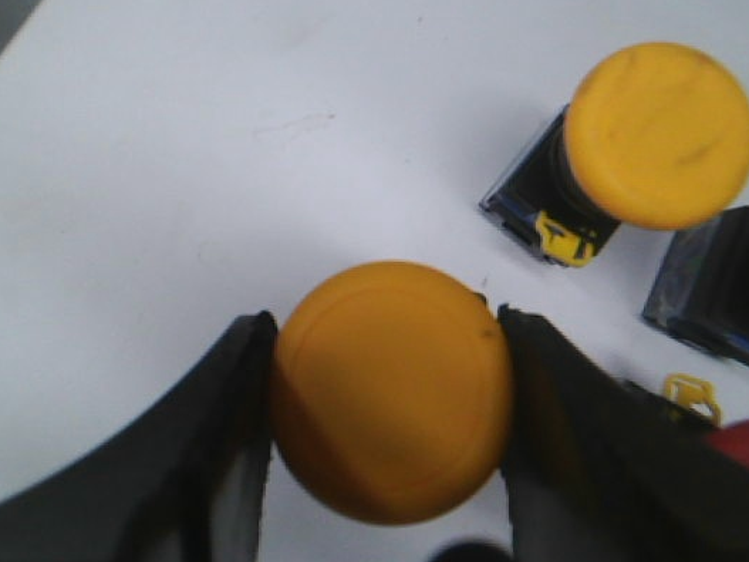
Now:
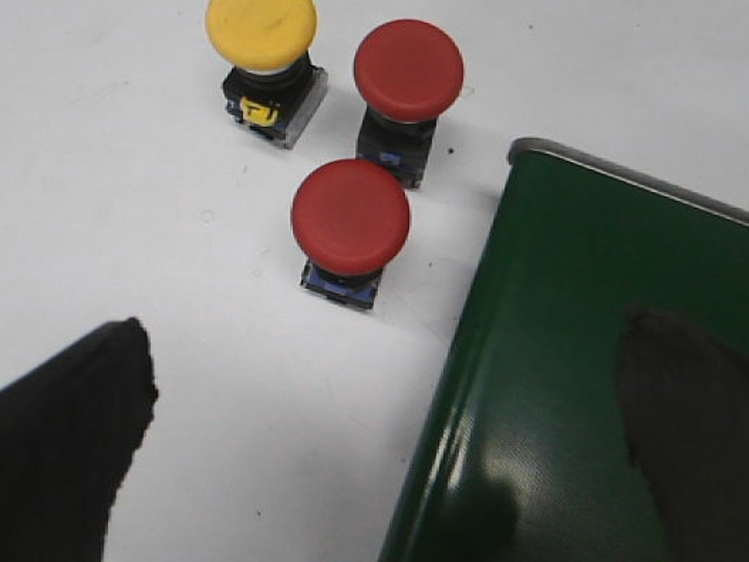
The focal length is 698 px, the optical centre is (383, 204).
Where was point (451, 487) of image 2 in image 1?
out of view
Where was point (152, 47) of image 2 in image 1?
[377, 66]
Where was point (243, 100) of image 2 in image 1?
[541, 216]
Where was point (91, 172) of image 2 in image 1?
[269, 247]
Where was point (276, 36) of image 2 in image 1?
[693, 179]
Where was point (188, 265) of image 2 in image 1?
hidden
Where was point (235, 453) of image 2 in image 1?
out of view
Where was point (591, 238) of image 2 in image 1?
out of view
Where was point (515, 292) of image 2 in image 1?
out of view
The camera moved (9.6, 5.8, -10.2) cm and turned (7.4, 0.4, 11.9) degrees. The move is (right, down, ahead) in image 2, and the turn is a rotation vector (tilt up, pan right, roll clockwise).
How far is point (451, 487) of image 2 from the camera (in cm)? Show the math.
In image 1: out of view, so can't triangulate
Estimated depth: about 20.5 cm
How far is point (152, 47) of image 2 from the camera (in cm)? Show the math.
In image 1: (377, 66)
Lens distortion: small
With the camera's turn undone = (377, 66) rotated by (-7.4, -0.4, -11.9) degrees = (354, 162)
Disparity in x = 354 - 152 = 202 px
Pixels from centre = 354 - 383 = -29 px
Depth = (focal length * move right - pixels from centre * move ahead) / disparity = (698 * 9.6 - (-29) * (-10.2)) / 202 = (6700.8 - 295.8) / 202 = 6405 / 202 = 31.7 cm
